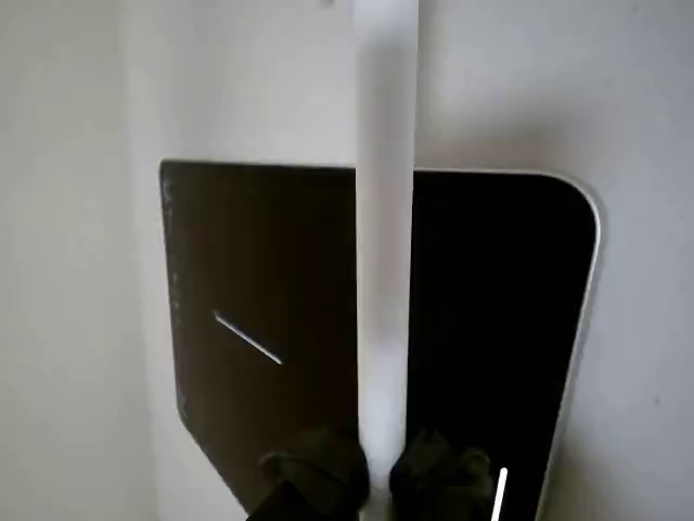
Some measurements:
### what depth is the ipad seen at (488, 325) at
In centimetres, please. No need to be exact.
9 centimetres

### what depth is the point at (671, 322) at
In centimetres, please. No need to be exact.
6 centimetres

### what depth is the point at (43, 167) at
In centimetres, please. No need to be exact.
34 centimetres

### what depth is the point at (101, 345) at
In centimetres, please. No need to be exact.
41 centimetres

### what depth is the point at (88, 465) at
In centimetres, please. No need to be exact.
44 centimetres

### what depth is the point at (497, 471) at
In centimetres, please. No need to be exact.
9 centimetres

